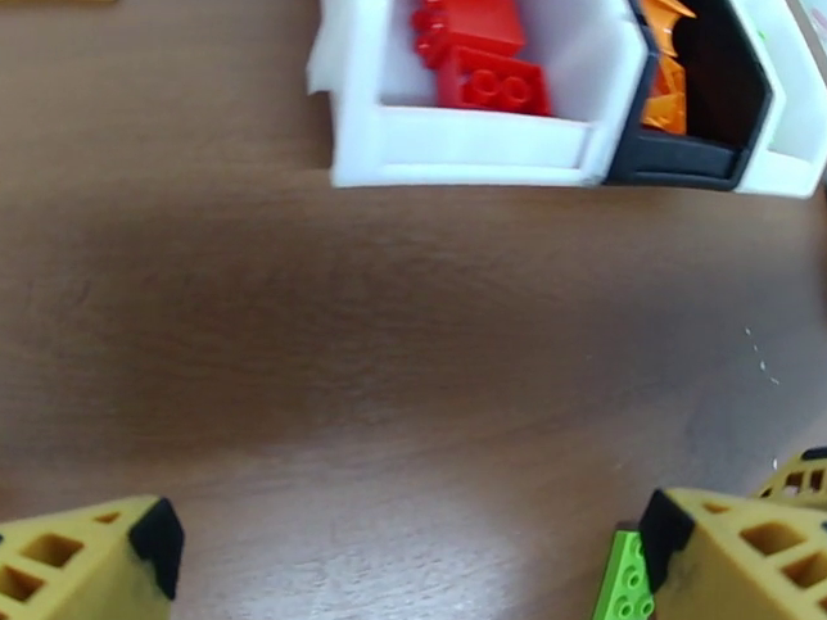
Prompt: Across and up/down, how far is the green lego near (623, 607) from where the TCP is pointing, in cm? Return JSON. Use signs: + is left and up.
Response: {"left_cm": -10.6, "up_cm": -15.1}

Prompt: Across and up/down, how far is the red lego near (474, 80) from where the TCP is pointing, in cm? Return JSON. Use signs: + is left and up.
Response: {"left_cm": -3.2, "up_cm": 5.7}

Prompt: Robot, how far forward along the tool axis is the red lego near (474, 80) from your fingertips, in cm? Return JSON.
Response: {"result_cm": 17.9}

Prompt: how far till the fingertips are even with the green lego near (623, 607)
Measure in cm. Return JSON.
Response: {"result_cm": 4.8}

